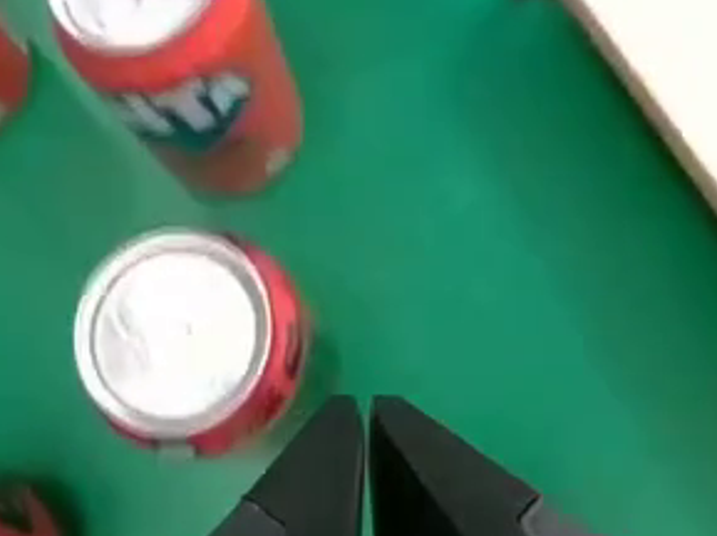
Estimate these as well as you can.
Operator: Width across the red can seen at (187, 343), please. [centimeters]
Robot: 6.2
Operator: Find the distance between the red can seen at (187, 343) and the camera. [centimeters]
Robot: 21.1
